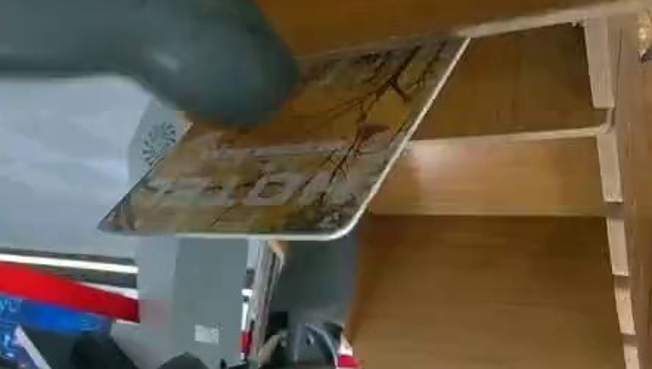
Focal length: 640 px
Quick one: the point at column 345, row 171 or the point at column 320, row 56, which is farther out from the camera? Use a full sentence.
Of the pair the point at column 320, row 56 and the point at column 345, row 171, the one farther out is the point at column 320, row 56.
How long would a straight line from the point at column 396, row 138 to the point at column 65, row 360 be? (Unit: cm) Use a full sentence.
The 3D distance between the point at column 396, row 138 and the point at column 65, row 360 comes to 108.2cm.
At what distance from the camera does the point at column 396, row 138 appear? (Unit: cm) Use a full sentence.
Along the camera's viewing axis, the point at column 396, row 138 is 10.5cm out.
Distance to the point at column 65, row 360 exceeds distance to the point at column 283, row 102 by how much? (Unit: cm) Use a full sentence.
The offset in depth of the point at column 65, row 360 relative to the point at column 283, row 102 is 90.3cm.
Give me the range from the camera to the point at column 370, row 67. (Unit: cm) Use a full sentence.
In camera coordinates, the point at column 370, row 67 has a depth of 13.1cm.
I'd like the distance from the camera to the point at column 397, row 28. (Unit: cm) Use a full sentence.
The depth of the point at column 397, row 28 is 12.9cm.
